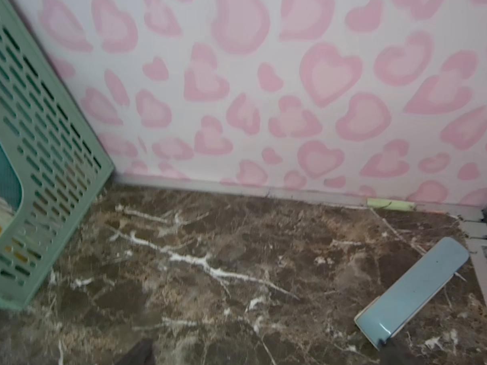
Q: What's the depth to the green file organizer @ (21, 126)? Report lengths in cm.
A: About 34.6 cm
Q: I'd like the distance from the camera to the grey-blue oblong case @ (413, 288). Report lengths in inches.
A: About 12.0 in
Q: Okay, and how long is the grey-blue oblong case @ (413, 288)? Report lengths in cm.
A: About 15.3 cm
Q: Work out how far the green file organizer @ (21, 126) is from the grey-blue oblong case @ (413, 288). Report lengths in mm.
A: About 515 mm
